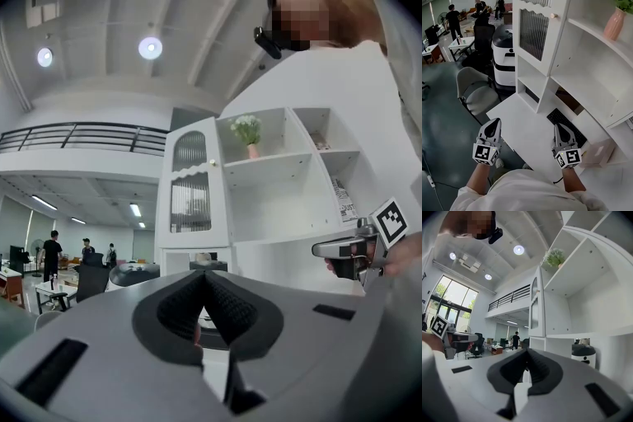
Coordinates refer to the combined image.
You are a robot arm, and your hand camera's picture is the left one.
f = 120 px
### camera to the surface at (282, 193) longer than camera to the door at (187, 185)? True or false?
True

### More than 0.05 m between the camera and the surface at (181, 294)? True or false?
True

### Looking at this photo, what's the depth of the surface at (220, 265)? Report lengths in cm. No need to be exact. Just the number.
124

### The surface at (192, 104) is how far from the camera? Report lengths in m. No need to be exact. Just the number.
2.84

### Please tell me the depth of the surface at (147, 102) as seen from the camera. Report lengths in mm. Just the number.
2315

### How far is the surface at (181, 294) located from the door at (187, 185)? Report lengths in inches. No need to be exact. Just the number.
19

